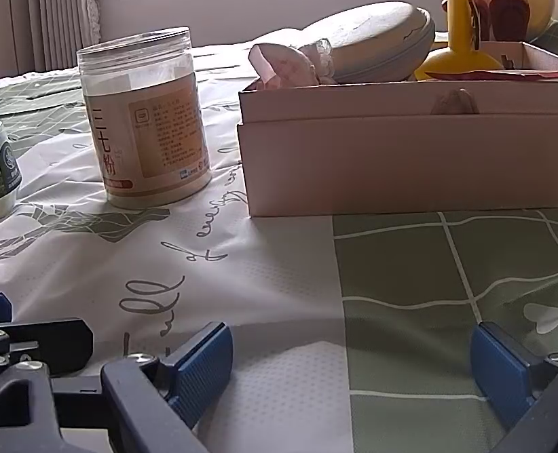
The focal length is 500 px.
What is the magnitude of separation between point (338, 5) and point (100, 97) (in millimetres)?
2077

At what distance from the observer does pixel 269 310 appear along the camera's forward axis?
6.99 inches

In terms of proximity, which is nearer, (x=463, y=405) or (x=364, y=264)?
(x=463, y=405)

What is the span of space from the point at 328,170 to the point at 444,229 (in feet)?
0.218

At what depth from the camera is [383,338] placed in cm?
15.8

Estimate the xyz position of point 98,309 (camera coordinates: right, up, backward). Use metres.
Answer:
(-0.073, -0.033, -0.193)

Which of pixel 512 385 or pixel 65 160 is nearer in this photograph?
pixel 512 385

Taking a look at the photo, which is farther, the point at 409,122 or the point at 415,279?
the point at 409,122

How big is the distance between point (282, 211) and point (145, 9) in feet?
7.430

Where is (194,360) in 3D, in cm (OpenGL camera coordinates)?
(-2.0, -3.0, -11.2)

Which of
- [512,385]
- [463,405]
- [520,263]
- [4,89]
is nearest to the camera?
[512,385]

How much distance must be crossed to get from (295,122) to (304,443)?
0.528 ft

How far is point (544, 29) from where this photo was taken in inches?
33.85

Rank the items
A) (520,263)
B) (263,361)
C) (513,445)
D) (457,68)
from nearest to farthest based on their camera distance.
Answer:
(513,445), (263,361), (520,263), (457,68)

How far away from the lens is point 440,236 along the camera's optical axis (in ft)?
0.688

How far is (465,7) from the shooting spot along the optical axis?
0.313 metres

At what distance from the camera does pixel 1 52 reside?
2.108 meters

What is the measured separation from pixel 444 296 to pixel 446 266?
0.019 m

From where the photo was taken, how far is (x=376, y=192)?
0.250 metres

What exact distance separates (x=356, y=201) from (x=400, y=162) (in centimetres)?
3.0

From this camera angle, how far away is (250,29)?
2.195m

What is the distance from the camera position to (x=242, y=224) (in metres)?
0.259

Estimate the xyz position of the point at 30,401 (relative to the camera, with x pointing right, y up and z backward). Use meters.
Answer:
(-0.042, -0.029, -0.073)
